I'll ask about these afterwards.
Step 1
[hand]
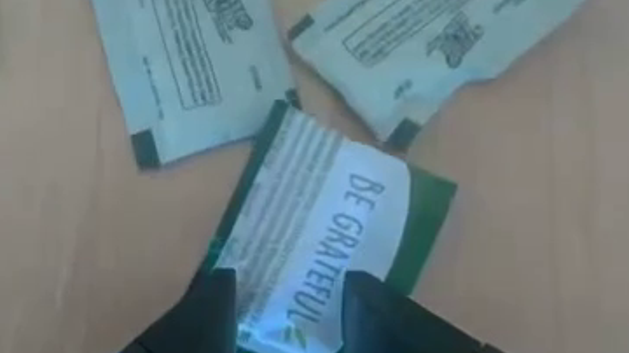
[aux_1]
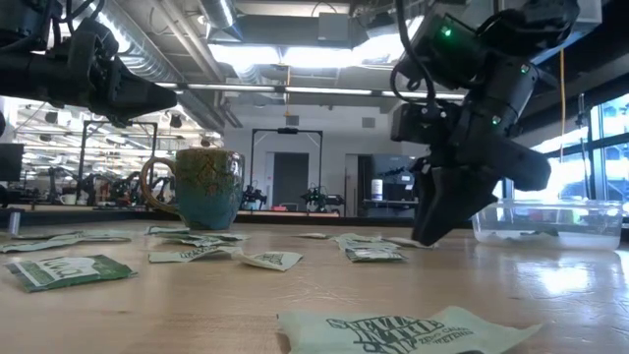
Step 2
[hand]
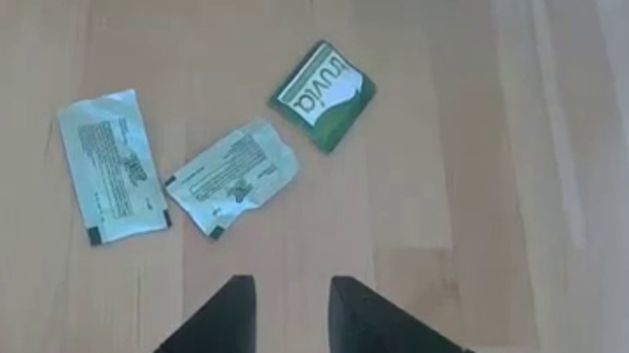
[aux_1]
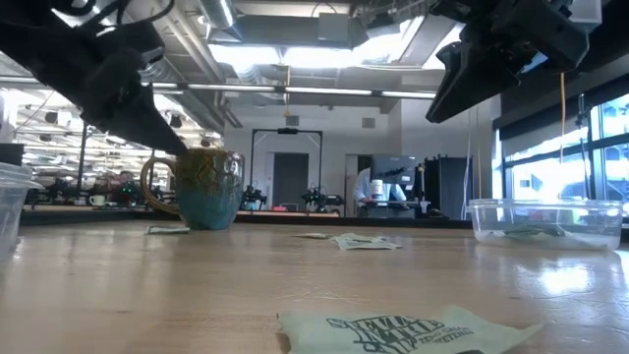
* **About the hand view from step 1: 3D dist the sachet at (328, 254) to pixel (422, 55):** 1.8 inches.
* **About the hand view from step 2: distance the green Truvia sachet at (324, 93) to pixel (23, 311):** 6.8 inches.
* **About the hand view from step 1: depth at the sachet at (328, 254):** 4.5 inches.
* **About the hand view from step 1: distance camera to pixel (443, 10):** 4.9 inches.
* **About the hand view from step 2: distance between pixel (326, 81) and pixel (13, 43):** 5.8 inches.
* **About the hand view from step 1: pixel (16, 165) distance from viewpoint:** 4.1 inches.
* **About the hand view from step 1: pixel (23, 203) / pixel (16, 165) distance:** 0.3 inches.
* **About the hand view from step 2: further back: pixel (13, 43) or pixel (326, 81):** Pixel (326, 81).
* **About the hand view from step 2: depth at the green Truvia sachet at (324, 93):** 11.4 inches.
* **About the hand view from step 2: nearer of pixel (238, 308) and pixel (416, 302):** Pixel (238, 308).
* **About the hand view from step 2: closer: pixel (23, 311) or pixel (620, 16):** Pixel (23, 311).
